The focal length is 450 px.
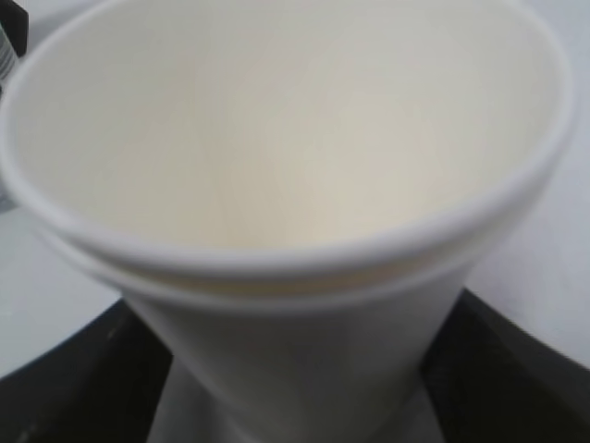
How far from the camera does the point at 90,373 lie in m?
0.074

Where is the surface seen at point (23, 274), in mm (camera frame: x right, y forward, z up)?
(-90, 153, -17)

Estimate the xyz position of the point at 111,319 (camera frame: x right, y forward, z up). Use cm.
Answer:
(-3.6, 9.1, -1.9)

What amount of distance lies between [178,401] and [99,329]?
4.1 cm

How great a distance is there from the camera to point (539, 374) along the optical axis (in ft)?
0.233

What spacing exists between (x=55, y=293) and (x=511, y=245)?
0.146m

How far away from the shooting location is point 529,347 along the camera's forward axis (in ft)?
0.257

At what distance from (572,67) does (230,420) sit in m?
0.211

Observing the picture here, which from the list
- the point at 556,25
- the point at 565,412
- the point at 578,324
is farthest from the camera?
the point at 556,25

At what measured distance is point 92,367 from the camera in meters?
0.076

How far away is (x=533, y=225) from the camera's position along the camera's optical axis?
0.152 m

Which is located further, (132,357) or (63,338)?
(63,338)

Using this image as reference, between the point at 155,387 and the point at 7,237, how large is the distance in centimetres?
10.2

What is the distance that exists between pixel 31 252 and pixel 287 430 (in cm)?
11.2

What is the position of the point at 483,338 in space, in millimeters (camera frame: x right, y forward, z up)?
(34, 83, -21)

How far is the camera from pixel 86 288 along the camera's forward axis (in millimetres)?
147

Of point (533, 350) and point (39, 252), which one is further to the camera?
point (39, 252)

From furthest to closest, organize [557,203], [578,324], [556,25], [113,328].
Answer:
[556,25], [557,203], [578,324], [113,328]

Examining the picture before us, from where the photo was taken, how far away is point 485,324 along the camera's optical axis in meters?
0.084

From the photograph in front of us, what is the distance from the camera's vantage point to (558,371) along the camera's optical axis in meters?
0.072

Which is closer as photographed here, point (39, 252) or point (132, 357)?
point (132, 357)

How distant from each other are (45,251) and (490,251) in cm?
14.9

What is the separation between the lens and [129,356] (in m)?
0.088
